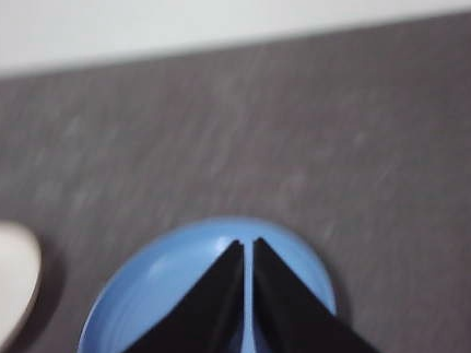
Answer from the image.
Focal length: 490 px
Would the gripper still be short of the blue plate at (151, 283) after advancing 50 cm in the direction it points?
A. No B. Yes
A. No

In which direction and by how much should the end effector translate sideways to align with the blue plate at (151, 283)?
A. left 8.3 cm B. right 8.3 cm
A. left 8.3 cm

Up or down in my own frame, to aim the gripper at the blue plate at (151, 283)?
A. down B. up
A. down

